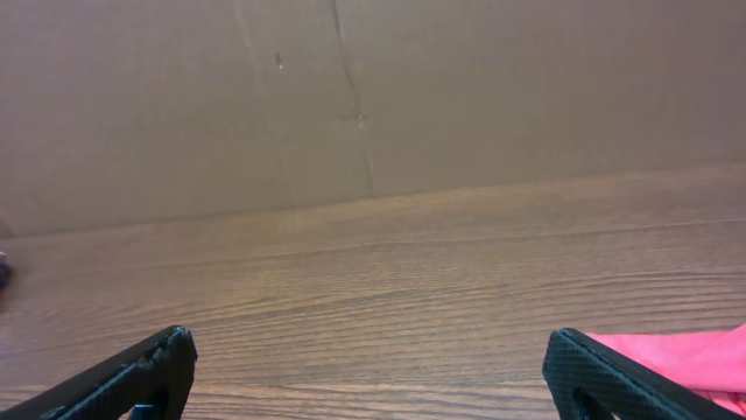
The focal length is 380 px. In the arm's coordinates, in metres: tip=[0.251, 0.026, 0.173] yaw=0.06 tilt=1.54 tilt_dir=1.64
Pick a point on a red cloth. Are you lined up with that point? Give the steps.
Red cloth: at (697, 359)
Going straight down, the gripper lands: below the picture
Offset right in the picture ≈ 0.204 m
Offset up in the picture ≈ 0.125 m
Picture right, in the arm's axes = (cos(yaw), sin(yaw)) = (cos(0.06), sin(0.06)) = (0.998, 0.060)
Picture up, in the arm's axes = (-sin(yaw), cos(yaw)) = (-0.060, 0.998)
Move = offset right · picture right + offset up · picture up = 0.204 · (0.998, 0.060) + 0.125 · (-0.060, 0.998) = (0.196, 0.137) m
Target = tip + move = (0.251, 0.026) + (0.196, 0.137) = (0.447, 0.163) m
Length of the move = √(0.196² + 0.137²) = 0.239 m
Lined up (within 0.02 m)? 0.239 ≥ 0.02, so no
